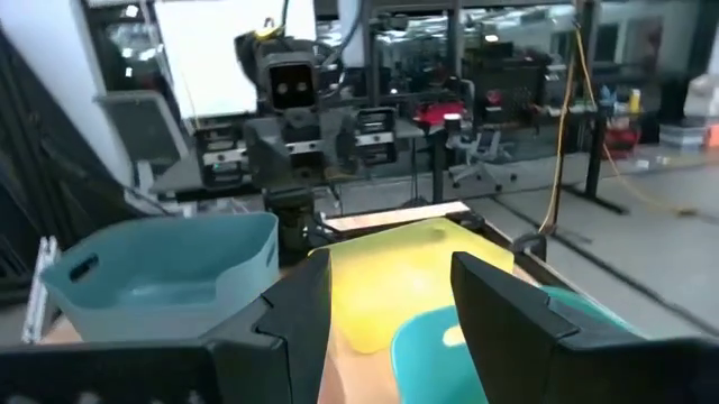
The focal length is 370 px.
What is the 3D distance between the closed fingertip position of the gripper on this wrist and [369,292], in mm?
475

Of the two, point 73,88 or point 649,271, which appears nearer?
point 649,271

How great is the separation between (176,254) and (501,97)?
2090 millimetres

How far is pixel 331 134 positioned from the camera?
1.058 ft

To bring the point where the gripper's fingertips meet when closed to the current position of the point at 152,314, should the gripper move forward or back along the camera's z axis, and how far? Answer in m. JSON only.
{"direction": "forward", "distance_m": 0.330}

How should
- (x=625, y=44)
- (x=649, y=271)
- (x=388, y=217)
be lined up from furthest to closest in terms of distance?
(x=625, y=44) > (x=649, y=271) > (x=388, y=217)

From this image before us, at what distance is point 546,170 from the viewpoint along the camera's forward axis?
3.638m

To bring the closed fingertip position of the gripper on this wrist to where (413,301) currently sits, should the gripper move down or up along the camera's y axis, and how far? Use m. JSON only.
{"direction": "down", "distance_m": 0.128}

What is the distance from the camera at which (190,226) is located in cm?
59.2

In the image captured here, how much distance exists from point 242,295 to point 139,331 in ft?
0.459

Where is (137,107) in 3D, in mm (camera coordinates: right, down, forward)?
(-1174, -484, 1844)

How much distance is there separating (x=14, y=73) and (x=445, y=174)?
3336 mm

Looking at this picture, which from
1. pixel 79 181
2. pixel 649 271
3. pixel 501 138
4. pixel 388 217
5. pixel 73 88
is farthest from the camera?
pixel 501 138

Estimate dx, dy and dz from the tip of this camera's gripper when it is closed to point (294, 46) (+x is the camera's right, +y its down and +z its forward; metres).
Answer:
(-0.080, -0.168, 0.239)

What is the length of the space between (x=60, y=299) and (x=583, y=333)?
568 mm

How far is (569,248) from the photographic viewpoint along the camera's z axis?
2.362 meters

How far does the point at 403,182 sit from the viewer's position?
12.198ft

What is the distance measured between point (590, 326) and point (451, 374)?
0.305 metres

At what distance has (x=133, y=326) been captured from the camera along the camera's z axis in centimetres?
44.6

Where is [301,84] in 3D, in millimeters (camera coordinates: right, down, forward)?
(-61, -109, 337)

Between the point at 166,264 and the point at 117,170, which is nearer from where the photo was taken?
the point at 166,264

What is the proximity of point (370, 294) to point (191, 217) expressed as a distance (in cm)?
31.5

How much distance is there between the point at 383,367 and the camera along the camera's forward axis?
0.422 metres

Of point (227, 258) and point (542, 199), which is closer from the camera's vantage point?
point (227, 258)

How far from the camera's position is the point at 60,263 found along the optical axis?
0.468m

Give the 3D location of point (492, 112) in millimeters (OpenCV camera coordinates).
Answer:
(769, -544, 2218)

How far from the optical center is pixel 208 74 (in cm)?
281.2
